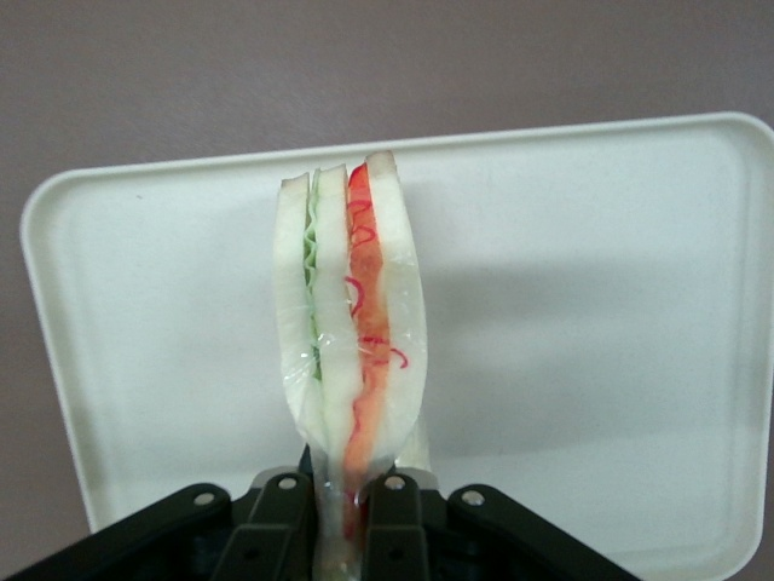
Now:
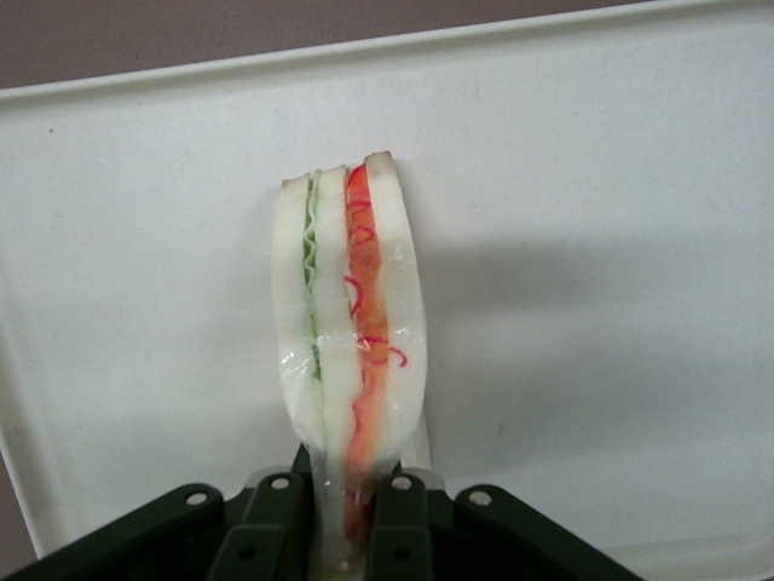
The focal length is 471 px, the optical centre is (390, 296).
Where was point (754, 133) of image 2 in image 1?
[706, 220]
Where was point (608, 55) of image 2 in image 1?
[595, 155]
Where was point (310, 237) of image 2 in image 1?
moved
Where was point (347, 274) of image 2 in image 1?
moved
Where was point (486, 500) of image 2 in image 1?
on the gripper
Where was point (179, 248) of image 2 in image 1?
[240, 295]
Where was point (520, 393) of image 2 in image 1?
[518, 422]
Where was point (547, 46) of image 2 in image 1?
[547, 146]
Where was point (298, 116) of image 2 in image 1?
hidden
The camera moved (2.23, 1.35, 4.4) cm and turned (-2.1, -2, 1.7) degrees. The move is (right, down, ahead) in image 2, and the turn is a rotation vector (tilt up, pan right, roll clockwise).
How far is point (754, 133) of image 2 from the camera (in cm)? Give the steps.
In image 1: (706, 220)
Lens distortion: small
With the camera's turn undone = (706, 220) rotated by (2.1, 2, -1.7) degrees = (730, 190)
Shift in y = 190 − 133 = 57 px
Pixels from centre = 190 − 296 = -106 px
Depth = (focal length × move down − pixels from centre × move ahead) / shift = (471 × 1.35 − (-106) × 4.4) / 57 = (635.85 − (-466.4)) / 57 = 1102.25 / 57 = 19.3 cm
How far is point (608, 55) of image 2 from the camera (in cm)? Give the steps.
In image 1: (595, 155)
Lens distortion: small
With the camera's turn undone = (595, 155) rotated by (2.1, 2, -1.7) degrees = (613, 127)
Shift in y = 127 − 55 = 72 px
Pixels from centre = 127 − 296 = -169 px
Depth = (focal length × move down − pixels from centre × move ahead) / shift = (471 × 1.35 − (-169) × 4.4) / 72 = (635.85 − (-743.6)) / 72 = 1379.45 / 72 = 19.2 cm
